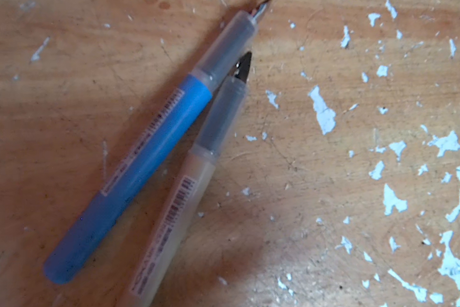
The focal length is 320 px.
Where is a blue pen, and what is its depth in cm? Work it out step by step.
Location: (192, 96)
Endpoints: (50, 279), (265, 0)
Span in pixels = √((265 - 50)² + (279 - 0)²) = 352 px
Real span ≈ 11.9 cm
Distance from the camera = focal length · real span / span in pixels = 320 · 11.9 / 352 = 10.8 cm
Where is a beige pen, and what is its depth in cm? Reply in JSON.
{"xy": [198, 167], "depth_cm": 11.5}
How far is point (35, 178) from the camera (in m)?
0.11
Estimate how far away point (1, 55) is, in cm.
10.3
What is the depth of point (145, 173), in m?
0.11
